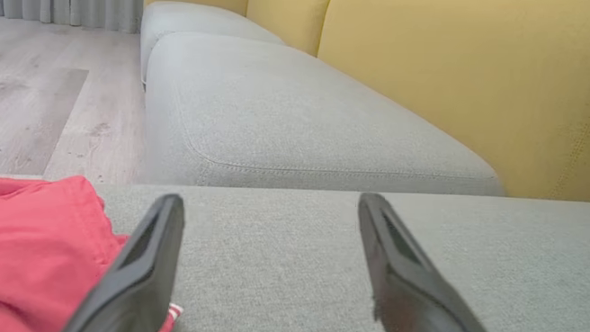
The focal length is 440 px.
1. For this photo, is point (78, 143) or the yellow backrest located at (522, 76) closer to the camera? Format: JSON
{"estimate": "yellow backrest located at (522, 76)"}
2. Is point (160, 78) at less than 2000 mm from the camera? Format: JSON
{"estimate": true}
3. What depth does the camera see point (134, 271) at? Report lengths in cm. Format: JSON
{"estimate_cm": 8.1}
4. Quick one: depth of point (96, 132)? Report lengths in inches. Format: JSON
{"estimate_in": 56.2}
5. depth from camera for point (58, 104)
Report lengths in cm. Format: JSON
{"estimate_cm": 162.3}
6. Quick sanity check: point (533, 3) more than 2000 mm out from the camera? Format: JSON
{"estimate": false}
